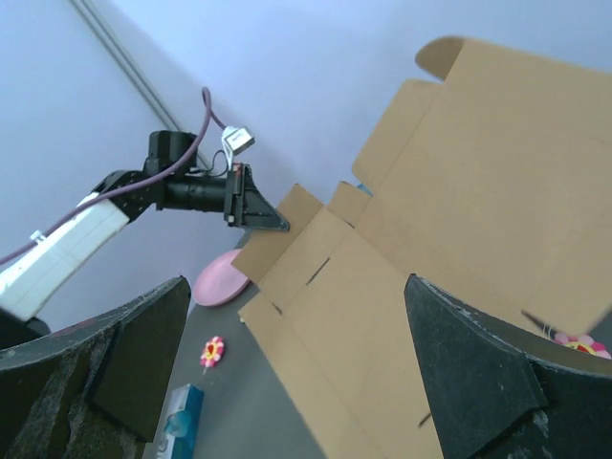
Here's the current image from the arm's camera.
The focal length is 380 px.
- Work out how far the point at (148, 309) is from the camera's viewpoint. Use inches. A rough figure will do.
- The depth is 4 inches.
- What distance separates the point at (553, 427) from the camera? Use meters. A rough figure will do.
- I'd say 0.06 meters.
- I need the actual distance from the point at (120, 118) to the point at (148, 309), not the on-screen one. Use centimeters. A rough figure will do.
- It's about 100 centimeters.
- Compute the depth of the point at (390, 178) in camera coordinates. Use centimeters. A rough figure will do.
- Close to 53 centimeters.
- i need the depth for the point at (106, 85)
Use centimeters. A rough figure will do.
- 93 centimeters or so.
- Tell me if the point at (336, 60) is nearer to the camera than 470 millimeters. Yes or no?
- no
